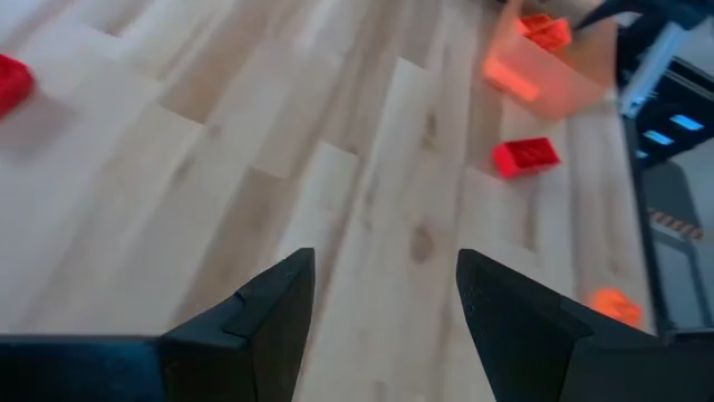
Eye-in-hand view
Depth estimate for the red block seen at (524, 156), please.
It's roughly 35.4 cm from the lens.
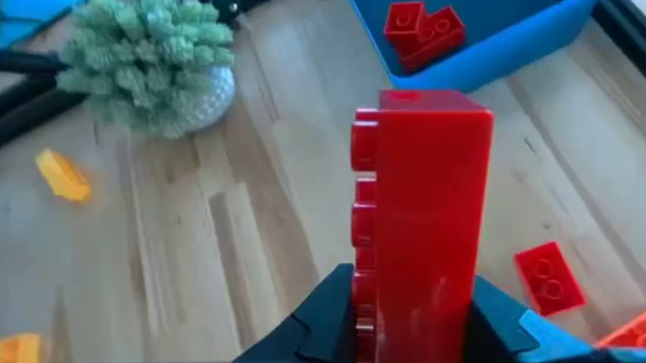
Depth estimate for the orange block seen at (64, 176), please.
It's roughly 44.1 cm from the lens.
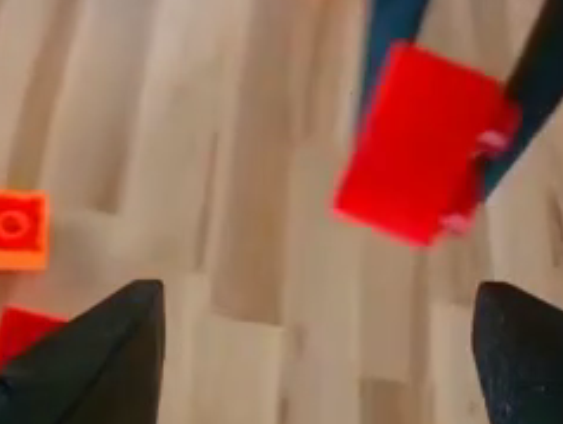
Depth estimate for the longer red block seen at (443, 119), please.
It's roughly 14.4 cm from the lens.
